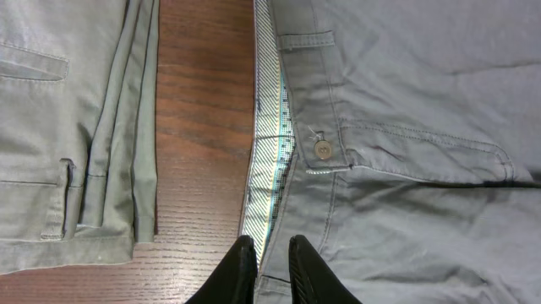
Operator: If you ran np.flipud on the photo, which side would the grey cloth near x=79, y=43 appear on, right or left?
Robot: left
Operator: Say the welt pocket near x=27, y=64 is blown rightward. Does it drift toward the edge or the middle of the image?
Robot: the middle
